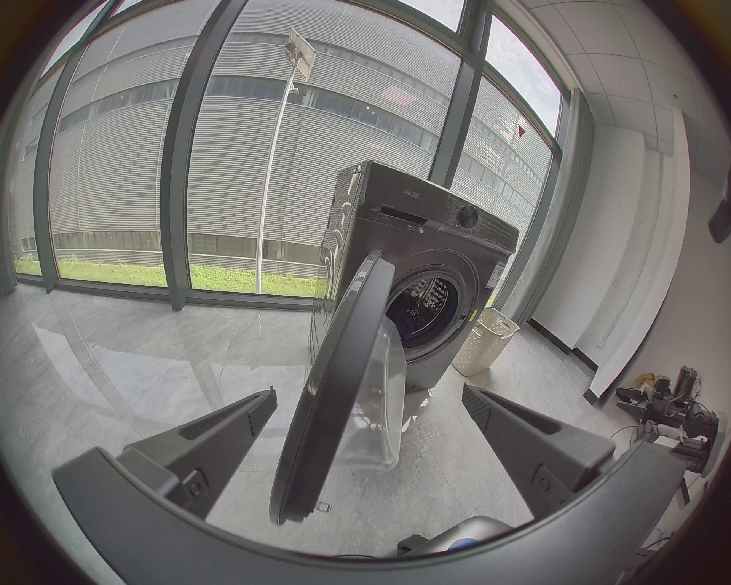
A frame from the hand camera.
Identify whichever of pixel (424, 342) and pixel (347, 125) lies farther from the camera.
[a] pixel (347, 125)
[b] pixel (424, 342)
[a]
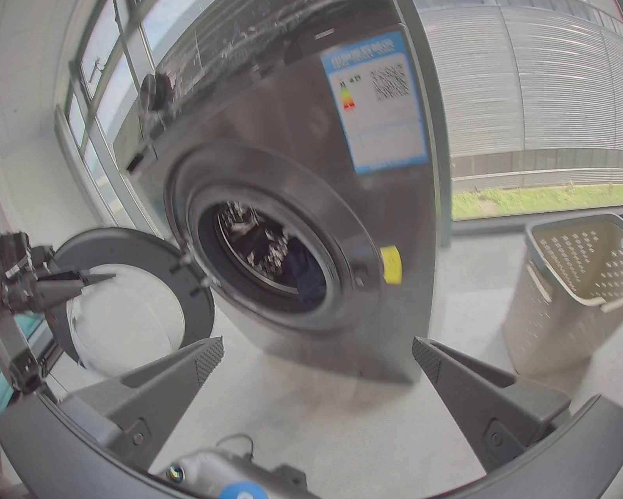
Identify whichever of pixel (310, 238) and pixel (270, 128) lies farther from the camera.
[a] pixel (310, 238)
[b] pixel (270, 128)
[a]
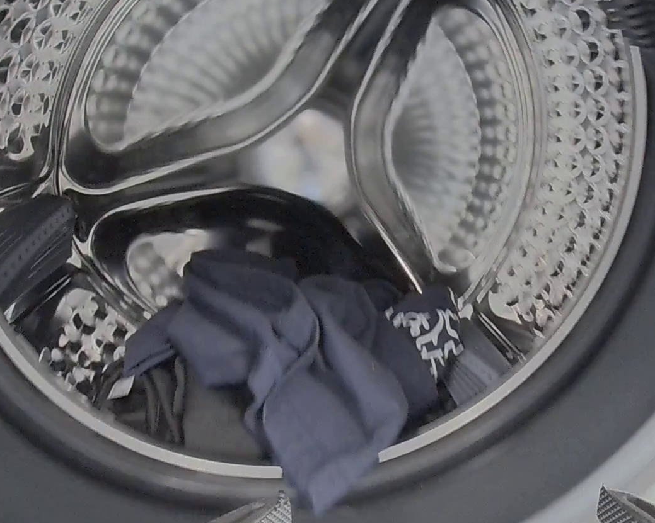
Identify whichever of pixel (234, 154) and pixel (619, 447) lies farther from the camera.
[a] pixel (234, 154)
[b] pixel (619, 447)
[a]
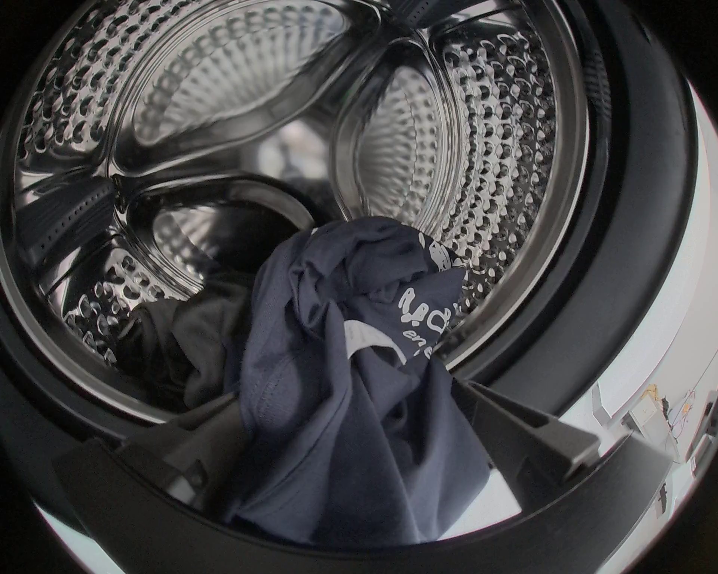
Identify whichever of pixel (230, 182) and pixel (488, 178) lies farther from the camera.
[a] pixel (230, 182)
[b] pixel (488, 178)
[b]
